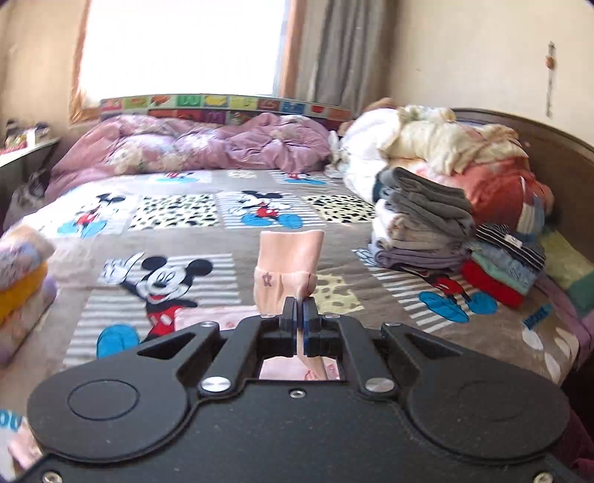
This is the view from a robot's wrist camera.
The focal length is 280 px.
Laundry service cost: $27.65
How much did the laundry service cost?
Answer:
$27.65
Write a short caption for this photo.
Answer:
Folding laundry on a cartoon-print bed
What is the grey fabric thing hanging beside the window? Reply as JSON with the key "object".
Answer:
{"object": "curtain"}
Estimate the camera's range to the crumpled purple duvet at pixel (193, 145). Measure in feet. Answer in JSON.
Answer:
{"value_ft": 4.5}
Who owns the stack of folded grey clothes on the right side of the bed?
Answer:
Can't tell from the photo
